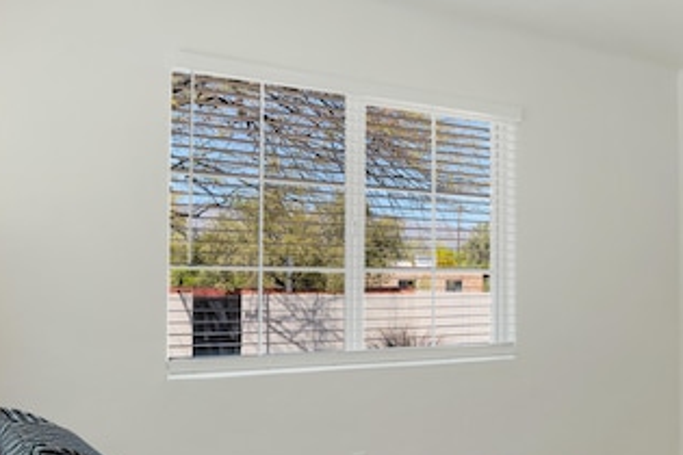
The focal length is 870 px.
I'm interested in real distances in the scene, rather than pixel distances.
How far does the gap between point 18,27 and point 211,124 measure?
807 mm

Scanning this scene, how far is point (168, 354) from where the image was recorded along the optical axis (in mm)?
3644

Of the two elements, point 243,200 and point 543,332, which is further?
point 543,332

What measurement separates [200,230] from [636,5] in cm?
232

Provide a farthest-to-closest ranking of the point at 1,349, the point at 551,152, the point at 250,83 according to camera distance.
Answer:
the point at 551,152, the point at 250,83, the point at 1,349

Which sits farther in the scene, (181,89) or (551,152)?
(551,152)

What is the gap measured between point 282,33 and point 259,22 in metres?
0.12

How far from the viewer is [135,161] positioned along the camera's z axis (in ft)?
11.9

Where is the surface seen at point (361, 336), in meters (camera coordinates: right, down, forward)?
(0.10, 0.52, 4.13)

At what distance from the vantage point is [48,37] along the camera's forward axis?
349 centimetres

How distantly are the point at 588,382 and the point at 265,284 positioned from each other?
79.4 inches

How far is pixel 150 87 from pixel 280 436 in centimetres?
156

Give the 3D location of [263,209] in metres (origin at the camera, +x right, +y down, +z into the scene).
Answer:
(-0.33, -0.08, 3.92)

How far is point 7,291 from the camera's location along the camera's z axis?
10.9 feet

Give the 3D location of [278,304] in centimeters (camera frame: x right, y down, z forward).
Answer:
(-27, 35, 393)

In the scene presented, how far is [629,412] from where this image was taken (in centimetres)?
490

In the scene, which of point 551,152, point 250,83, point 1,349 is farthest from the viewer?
point 551,152

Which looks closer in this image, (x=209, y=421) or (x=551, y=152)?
(x=209, y=421)

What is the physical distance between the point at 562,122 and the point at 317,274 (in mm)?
1721

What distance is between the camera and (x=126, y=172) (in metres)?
3.60

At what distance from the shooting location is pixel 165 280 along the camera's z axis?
3.65m

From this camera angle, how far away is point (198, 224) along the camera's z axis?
3.79m

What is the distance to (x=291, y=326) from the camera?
3.95m
